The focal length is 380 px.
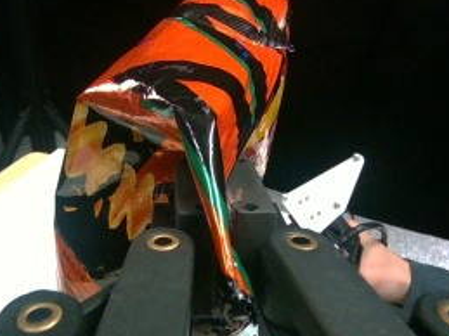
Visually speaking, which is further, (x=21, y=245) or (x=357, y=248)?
(x=21, y=245)

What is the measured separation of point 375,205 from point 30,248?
3.928 ft

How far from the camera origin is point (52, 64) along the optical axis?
1428 millimetres

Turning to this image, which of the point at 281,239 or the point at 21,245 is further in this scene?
the point at 21,245

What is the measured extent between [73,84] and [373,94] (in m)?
1.094

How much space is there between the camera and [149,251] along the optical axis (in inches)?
2.79

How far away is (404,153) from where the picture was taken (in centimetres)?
126.2

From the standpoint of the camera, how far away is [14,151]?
144.0 centimetres

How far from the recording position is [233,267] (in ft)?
0.253

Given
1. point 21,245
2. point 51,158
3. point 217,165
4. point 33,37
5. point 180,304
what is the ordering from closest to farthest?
point 180,304, point 217,165, point 21,245, point 51,158, point 33,37

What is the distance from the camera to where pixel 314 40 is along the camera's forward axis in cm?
112.5

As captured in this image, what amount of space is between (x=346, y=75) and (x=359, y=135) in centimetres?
20.4

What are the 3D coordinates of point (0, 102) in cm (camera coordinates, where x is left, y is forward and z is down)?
(89.7, 140.9, -26.3)

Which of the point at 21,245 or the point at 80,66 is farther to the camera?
the point at 80,66

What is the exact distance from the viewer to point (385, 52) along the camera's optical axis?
3.654 feet

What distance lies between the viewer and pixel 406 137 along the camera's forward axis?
1.234 meters

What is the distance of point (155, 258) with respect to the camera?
0.225ft

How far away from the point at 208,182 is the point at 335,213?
0.287 metres

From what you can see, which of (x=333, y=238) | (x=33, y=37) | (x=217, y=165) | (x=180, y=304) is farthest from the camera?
(x=33, y=37)

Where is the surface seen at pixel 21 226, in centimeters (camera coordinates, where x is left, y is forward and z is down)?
(27.7, 48.3, 8.0)

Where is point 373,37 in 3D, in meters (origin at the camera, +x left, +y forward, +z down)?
(-0.407, 1.101, -0.362)

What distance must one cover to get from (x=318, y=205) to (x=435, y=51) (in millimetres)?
946

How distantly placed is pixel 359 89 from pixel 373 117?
10.1 cm
